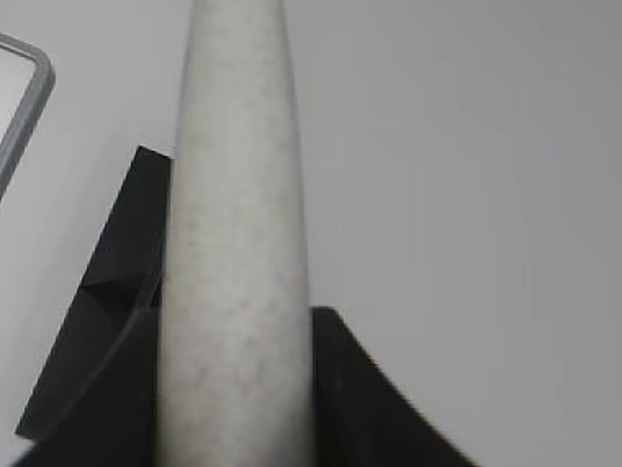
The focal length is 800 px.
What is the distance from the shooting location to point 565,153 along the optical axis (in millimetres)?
506

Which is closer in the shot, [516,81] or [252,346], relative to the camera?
[252,346]

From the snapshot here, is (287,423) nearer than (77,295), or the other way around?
(287,423)

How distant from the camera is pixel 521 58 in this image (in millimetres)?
513

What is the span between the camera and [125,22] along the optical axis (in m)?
0.446

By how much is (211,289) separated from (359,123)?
38.4cm

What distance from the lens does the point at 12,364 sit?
0.395 metres

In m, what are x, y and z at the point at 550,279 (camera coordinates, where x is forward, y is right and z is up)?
(0.485, 0.139, -0.026)

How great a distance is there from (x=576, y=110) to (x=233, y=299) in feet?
1.505

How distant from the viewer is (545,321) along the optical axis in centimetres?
47.8

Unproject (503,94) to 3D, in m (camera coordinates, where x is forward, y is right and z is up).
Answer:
(0.504, 0.117, 0.086)

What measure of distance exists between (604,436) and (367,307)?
153 millimetres

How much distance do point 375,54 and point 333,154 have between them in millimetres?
71

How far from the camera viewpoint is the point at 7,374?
394 millimetres

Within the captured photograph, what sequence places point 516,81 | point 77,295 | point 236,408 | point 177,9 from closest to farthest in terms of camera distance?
point 236,408 < point 77,295 < point 177,9 < point 516,81

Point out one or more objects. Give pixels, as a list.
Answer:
- white speckled knife (239, 90)

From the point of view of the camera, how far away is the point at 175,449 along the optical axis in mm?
93

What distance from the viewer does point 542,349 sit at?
47.4 cm
